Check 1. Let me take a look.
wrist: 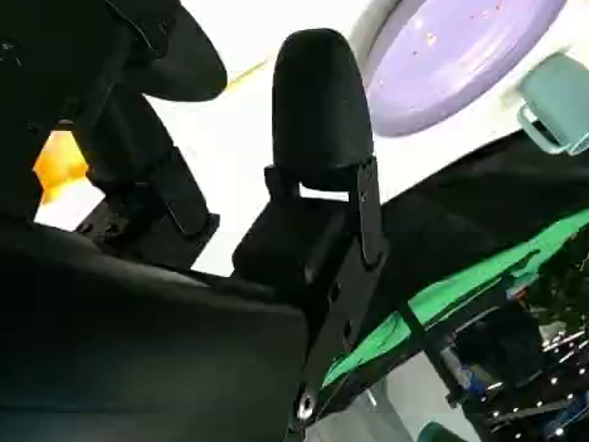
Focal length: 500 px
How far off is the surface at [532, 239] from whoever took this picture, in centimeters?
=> 100.1
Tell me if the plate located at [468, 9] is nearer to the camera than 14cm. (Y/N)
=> N
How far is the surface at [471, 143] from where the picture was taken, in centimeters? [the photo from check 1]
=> 61.6
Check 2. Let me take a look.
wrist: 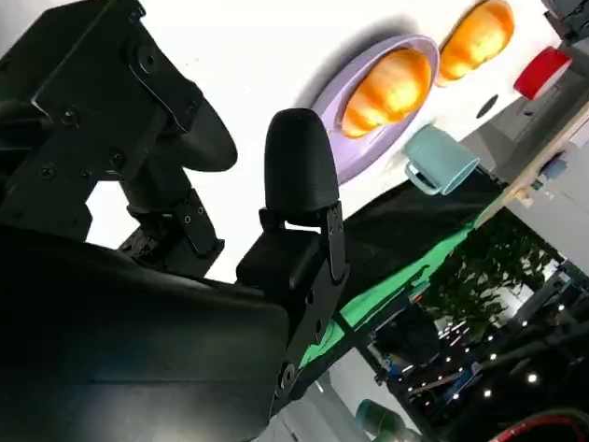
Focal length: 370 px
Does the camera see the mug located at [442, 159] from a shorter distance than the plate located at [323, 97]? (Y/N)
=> N
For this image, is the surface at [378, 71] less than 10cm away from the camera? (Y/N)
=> N
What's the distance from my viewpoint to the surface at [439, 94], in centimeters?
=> 52.1
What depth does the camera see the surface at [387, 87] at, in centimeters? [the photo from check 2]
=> 34.3
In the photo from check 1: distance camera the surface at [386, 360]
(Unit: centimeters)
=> 116.6
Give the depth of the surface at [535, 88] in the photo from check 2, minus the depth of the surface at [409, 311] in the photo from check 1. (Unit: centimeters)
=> -19.0
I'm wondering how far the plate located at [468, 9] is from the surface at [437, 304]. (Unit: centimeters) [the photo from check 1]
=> 74.2
